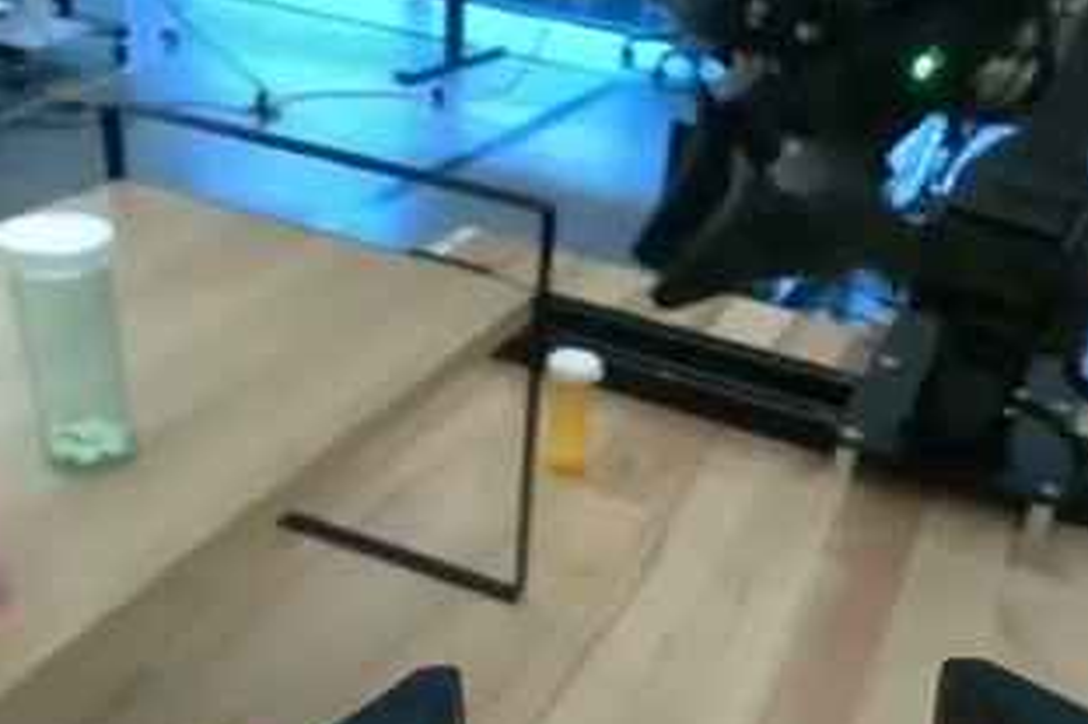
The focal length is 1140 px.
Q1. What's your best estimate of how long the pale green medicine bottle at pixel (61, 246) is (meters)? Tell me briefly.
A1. 0.065 m or so.

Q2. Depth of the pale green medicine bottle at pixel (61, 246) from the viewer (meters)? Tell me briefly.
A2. Roughly 0.268 m.

